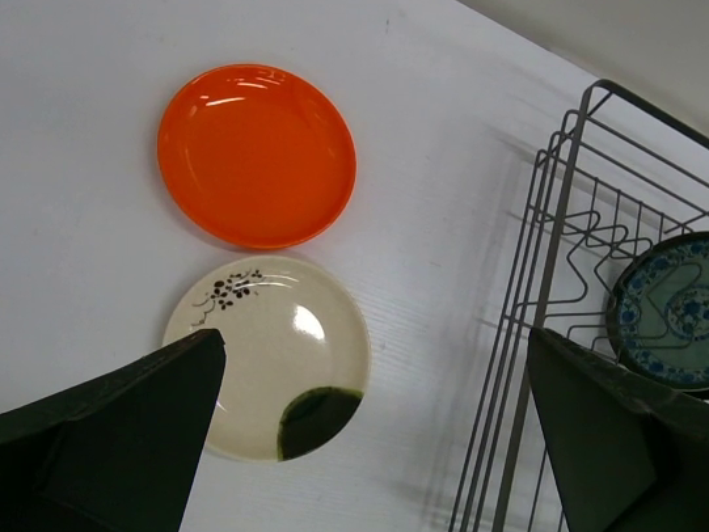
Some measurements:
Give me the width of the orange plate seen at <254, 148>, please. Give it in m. 0.152 metres
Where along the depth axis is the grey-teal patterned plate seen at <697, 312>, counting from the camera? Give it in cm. 45.5 centimetres
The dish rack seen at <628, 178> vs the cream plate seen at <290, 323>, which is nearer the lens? the cream plate
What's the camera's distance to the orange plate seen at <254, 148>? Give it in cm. 41.0 centimetres
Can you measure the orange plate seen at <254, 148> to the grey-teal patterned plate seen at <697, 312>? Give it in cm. 40.8 centimetres
